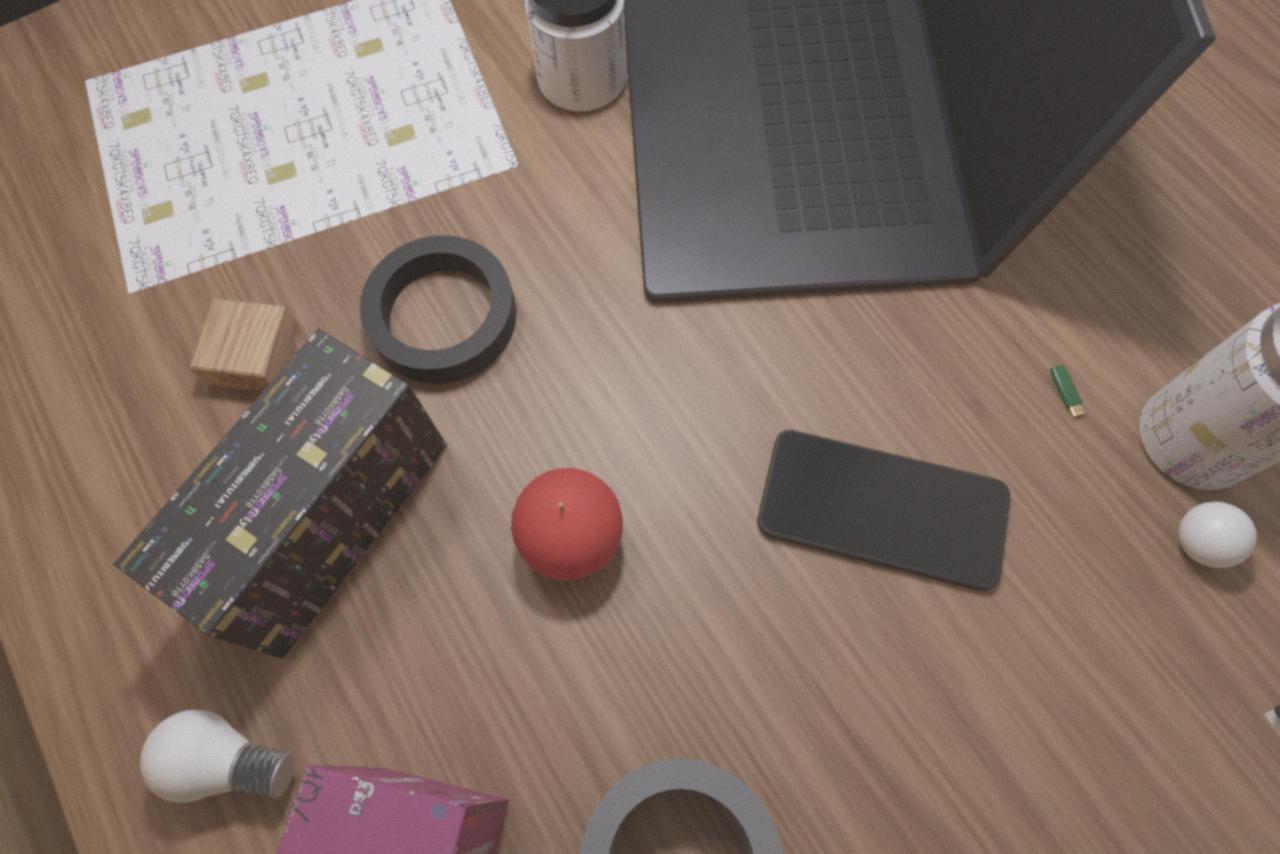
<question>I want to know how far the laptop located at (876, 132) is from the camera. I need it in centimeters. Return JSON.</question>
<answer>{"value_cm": 66.7}</answer>
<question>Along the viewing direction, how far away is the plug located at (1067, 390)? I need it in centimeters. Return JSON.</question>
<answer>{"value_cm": 59.6}</answer>
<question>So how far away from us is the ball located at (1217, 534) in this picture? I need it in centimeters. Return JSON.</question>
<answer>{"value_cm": 52.8}</answer>
